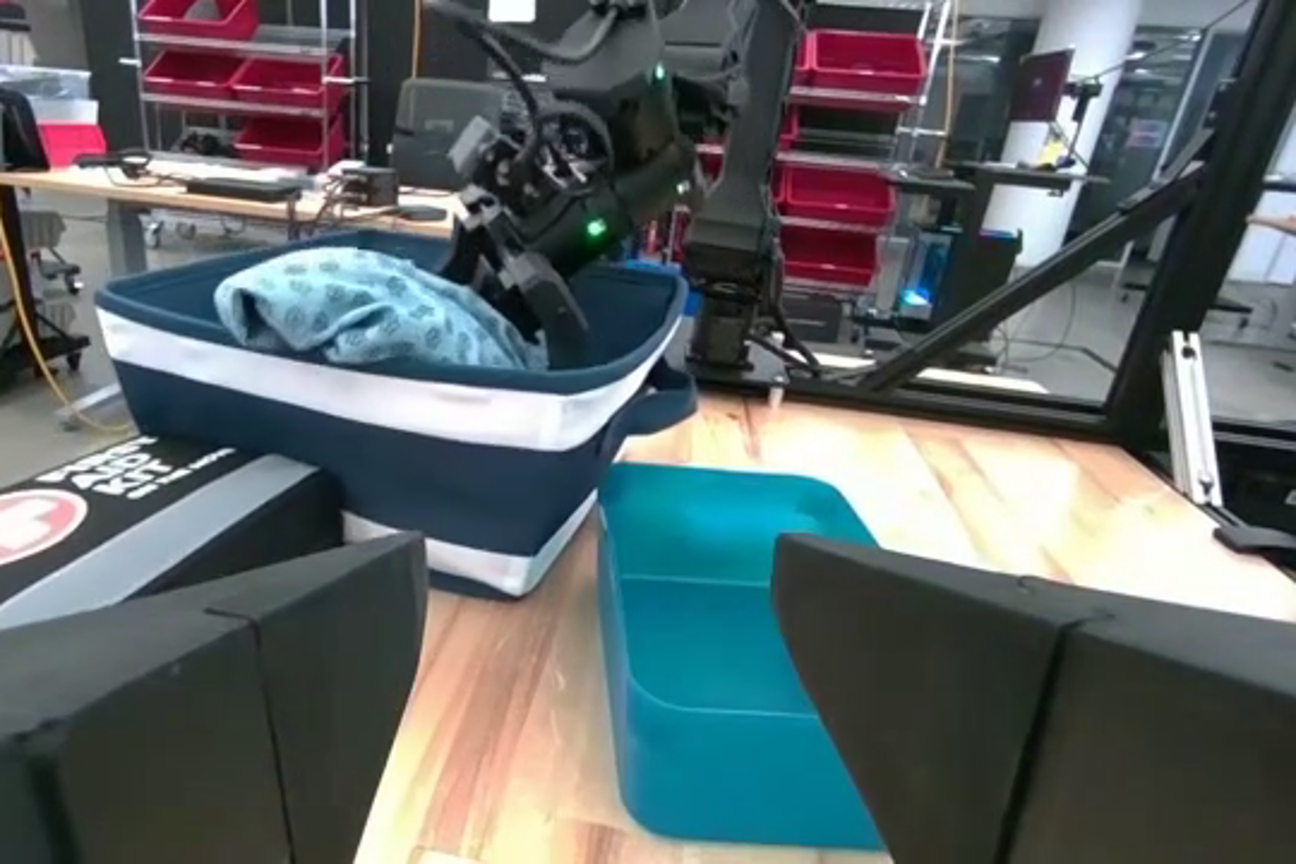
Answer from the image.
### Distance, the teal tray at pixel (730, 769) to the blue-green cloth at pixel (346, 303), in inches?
Approximately 9.6 inches.

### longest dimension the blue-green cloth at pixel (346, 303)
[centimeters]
Around 13.4 centimeters long.

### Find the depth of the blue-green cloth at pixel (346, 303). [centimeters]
Roughly 34.6 centimeters.

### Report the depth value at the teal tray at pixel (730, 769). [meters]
Roughly 0.260 meters.

